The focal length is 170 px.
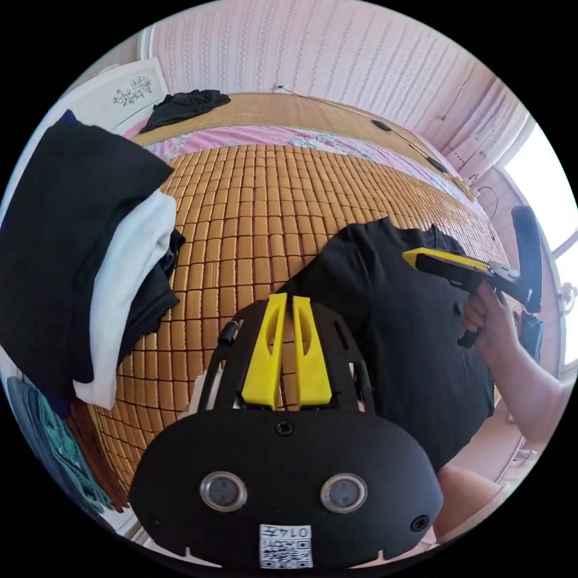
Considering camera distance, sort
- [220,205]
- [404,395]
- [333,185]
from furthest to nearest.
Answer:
[333,185]
[220,205]
[404,395]

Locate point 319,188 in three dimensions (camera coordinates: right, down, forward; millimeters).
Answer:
(57, -213, 297)

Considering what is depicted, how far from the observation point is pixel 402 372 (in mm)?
206

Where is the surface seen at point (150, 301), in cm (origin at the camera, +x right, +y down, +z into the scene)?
(-16.3, 0.8, 15.6)

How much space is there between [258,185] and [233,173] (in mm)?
71

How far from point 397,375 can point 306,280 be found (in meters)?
0.195

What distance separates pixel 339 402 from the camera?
0.057 metres

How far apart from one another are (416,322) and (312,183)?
1.071 feet

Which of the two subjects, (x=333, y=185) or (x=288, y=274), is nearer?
(x=288, y=274)

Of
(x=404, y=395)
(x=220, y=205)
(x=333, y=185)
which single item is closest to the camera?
(x=404, y=395)

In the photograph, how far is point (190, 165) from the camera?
0.280 m

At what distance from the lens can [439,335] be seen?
0.780ft

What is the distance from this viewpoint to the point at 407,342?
0.223m

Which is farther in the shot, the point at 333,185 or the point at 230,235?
the point at 333,185

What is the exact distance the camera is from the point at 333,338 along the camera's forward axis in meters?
0.085

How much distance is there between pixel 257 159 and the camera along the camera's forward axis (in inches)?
11.89

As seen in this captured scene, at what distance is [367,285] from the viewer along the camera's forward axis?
238 millimetres

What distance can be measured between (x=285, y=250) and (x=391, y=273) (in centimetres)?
18.1

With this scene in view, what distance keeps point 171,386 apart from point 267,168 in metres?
0.414

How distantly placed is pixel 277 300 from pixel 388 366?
0.656 feet

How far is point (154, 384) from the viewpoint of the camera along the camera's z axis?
0.519ft

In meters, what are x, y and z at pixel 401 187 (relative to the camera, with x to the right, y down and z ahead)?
(0.313, -0.304, 0.362)

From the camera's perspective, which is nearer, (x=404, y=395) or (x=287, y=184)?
(x=404, y=395)
